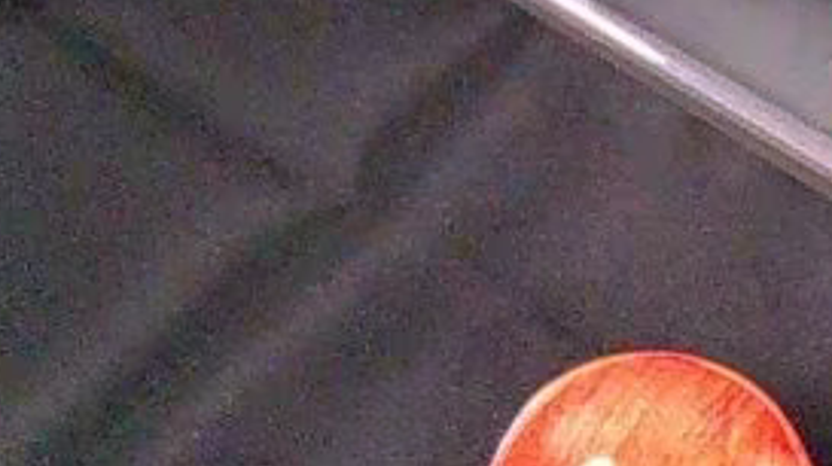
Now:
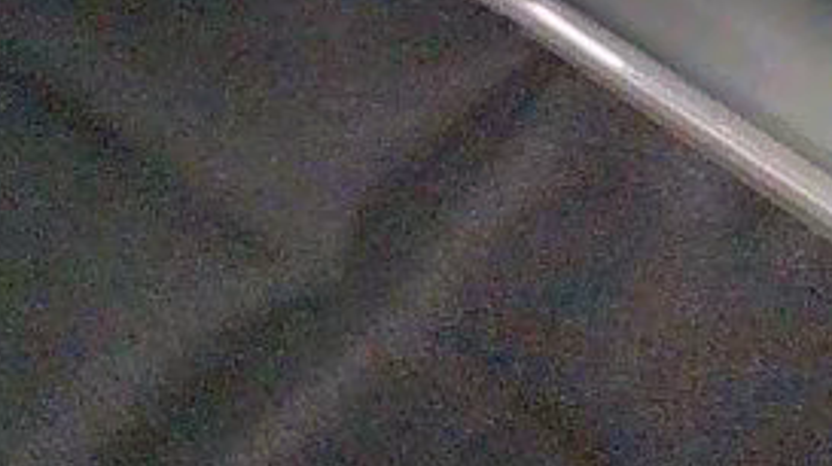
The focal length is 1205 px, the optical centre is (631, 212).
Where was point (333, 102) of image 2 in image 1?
[342, 54]
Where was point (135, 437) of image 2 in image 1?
[180, 320]
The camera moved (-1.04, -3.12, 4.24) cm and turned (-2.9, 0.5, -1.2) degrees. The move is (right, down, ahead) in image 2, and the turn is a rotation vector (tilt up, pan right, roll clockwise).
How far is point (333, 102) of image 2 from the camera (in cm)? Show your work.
Same point in image 1: (342, 54)
Lens distortion: small
Without the rotation = (342, 54) rotated by (2.9, -0.5, 1.2) degrees = (333, -15)
Shift in y = -15 - 102 = -117 px
Pixels from centre = -15 - 212 = -227 px
Depth = (focal length × move down - pixels from centre × move ahead) / shift = (1205 × (-3.12) - (-227) × 4.24) / (-117) = (-3759.6 - (-962.48)) / (-117) = -2797.12 / (-117) = 23.9 cm
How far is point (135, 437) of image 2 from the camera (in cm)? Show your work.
Same point in image 1: (180, 320)
Lens distortion: small
Without the rotation = (180, 320) rotated by (2.9, -0.5, 1.2) degrees = (168, 249)
Shift in y = 249 - 437 = -188 px
Pixels from centre = 249 - 212 = 37 px
Depth = (focal length × move down - pixels from centre × move ahead) / shift = (1205 × (-3.12) - 37 × 4.24) / (-188) = (-3759.6 - 156.88) / (-188) = -3916.48 / (-188) = 20.8 cm
